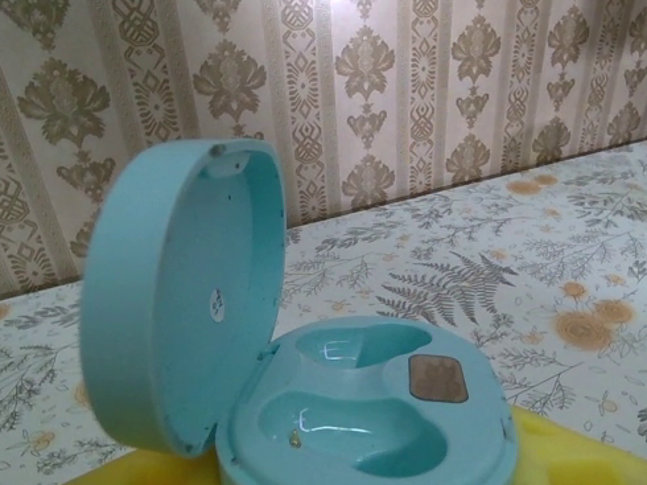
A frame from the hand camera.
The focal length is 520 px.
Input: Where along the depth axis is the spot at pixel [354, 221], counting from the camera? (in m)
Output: 0.576 metres
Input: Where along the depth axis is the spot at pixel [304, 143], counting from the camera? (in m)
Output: 0.552 metres
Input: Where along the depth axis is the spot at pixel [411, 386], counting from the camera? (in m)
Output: 0.072 metres
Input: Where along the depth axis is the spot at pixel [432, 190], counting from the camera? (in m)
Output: 0.646 metres
